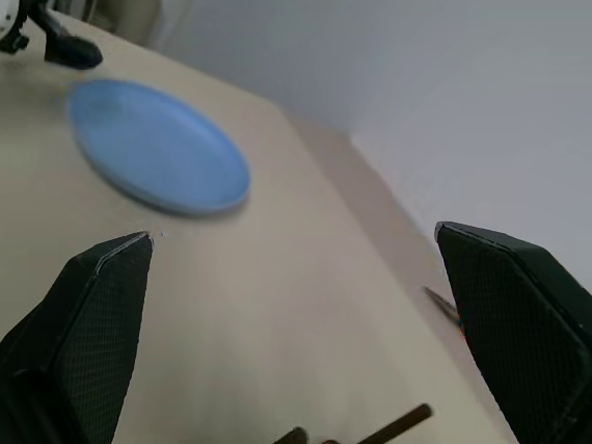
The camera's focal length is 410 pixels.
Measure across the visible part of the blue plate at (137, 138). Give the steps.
Actual span ~ 19.1 cm
Edges: (68, 104), (246, 193)
Span in pixels = sqrt((246 - 68)**2 + (193 - 104)**2) = 199 px
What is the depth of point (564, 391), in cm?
6.1
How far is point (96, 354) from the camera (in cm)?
6.8
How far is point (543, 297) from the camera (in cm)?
6.5
